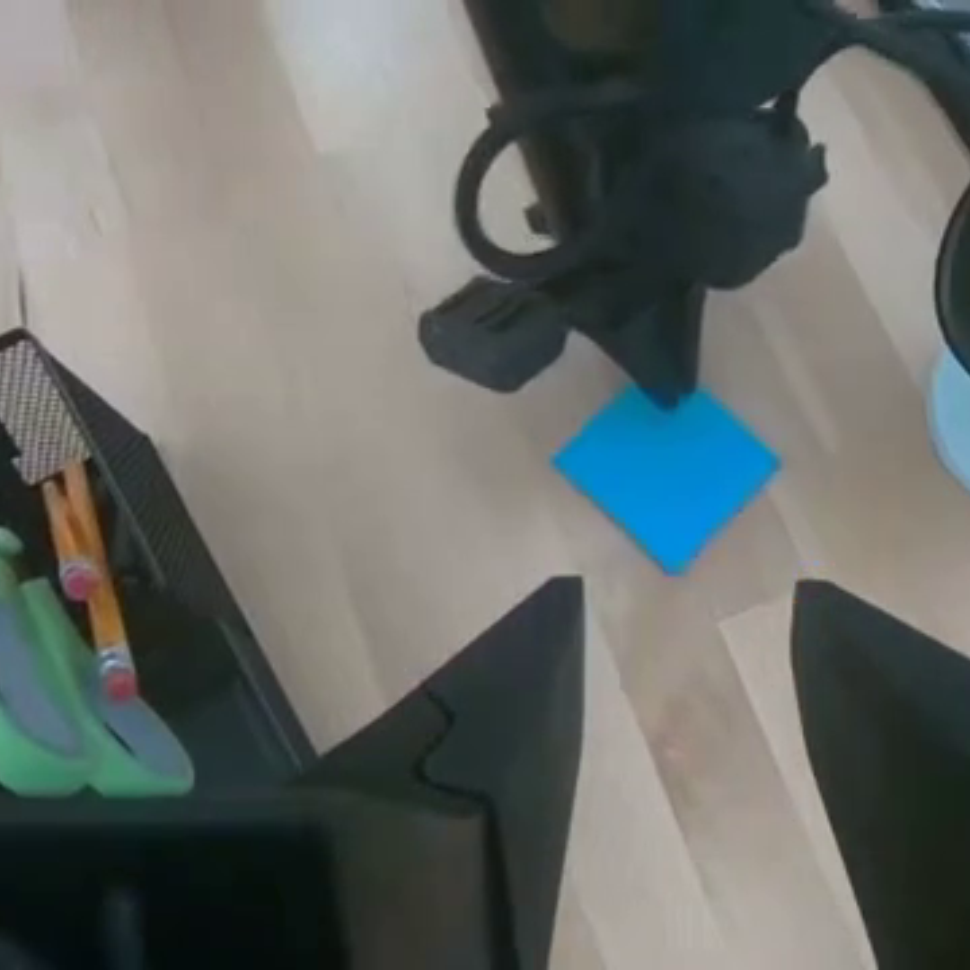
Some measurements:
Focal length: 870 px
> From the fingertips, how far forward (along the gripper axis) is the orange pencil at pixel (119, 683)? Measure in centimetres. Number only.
8.8
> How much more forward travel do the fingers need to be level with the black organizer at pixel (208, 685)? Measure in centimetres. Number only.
19.7
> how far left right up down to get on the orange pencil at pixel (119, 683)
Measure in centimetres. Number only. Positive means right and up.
[-13.5, -6.7]
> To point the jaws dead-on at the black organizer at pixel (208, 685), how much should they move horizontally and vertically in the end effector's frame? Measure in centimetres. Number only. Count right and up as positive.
[-17.3, -14.0]
